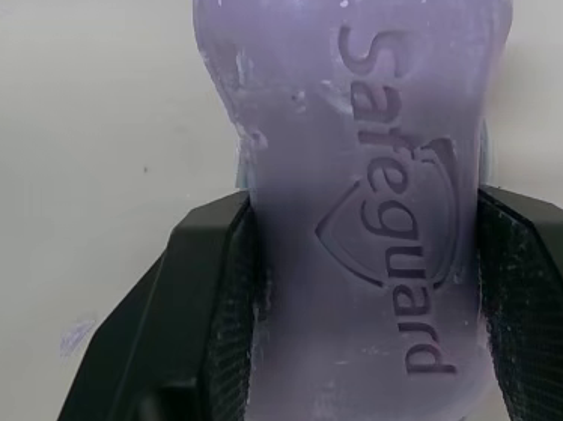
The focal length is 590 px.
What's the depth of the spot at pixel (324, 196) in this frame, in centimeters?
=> Roughly 9 centimetres from the viewpoint.
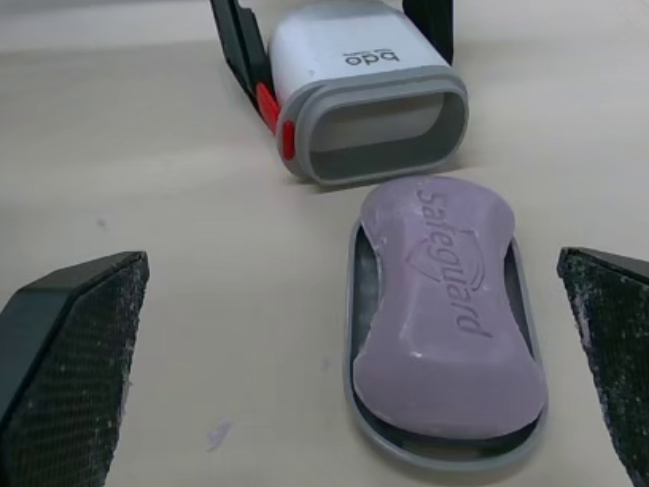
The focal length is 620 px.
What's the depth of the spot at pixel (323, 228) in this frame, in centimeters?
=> Roughly 24 centimetres from the viewpoint.
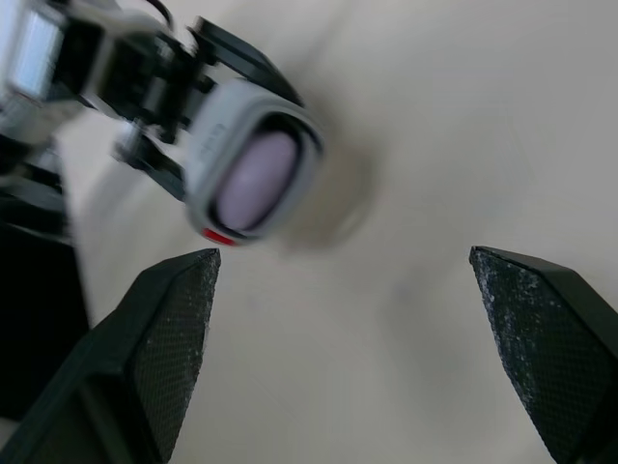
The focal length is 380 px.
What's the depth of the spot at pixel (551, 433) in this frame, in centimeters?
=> Roughly 7 centimetres from the viewpoint.
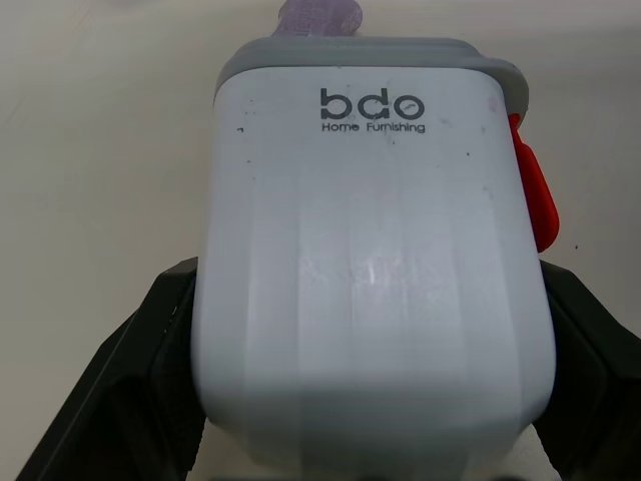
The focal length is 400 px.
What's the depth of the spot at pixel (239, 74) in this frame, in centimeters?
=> Roughly 8 centimetres from the viewpoint.
